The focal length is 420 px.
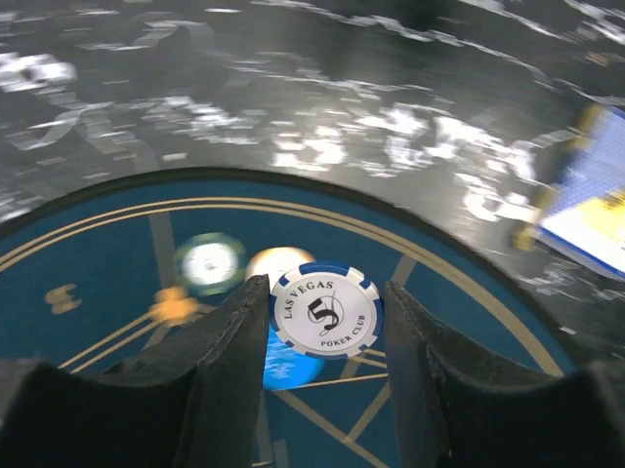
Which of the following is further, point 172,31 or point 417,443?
point 172,31

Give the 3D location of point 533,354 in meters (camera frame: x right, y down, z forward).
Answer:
(0.146, 0.080, 0.270)

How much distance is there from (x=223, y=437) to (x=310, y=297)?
0.06m

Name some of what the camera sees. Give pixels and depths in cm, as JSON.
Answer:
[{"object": "white disc", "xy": [210, 262], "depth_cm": 27.9}, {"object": "blue disc", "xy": [285, 360], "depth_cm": 27.2}]

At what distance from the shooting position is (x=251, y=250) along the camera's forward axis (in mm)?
278

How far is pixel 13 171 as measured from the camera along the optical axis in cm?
29.0

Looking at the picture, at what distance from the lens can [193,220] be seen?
280mm

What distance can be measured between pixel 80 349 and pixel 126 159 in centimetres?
13.0

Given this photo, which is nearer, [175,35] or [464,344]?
[464,344]

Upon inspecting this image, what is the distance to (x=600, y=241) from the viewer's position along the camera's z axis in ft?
0.83

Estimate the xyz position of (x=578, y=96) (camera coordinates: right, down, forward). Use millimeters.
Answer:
(178, -93, 273)

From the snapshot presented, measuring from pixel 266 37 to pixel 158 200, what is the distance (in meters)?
0.13

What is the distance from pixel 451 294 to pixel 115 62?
271mm

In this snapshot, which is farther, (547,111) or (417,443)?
(547,111)

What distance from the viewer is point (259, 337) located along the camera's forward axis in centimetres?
12.7

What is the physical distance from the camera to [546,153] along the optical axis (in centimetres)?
27.4

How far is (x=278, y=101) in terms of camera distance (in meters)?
0.28

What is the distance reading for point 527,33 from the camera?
274mm
